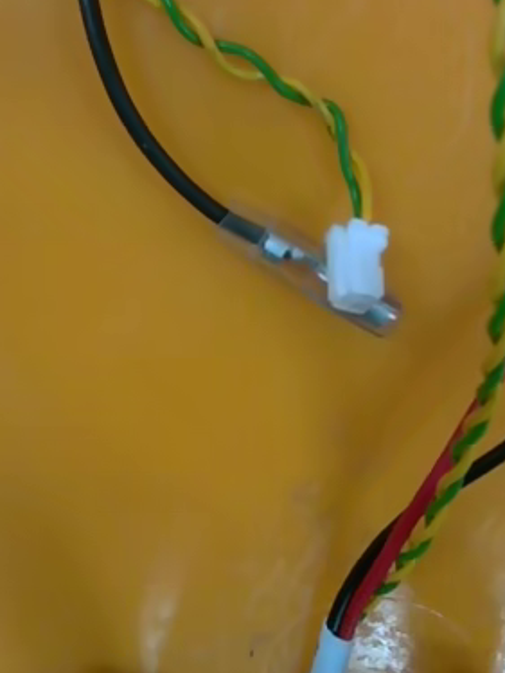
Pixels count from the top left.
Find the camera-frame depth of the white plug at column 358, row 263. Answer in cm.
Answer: 7.1 cm
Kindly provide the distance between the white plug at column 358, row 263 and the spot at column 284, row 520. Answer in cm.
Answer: 4.0 cm
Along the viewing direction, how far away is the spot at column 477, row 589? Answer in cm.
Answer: 9.6 cm
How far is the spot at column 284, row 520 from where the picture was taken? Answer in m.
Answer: 0.094 m
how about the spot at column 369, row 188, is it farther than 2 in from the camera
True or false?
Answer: true
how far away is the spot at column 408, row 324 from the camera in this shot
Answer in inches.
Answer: 3.3 in
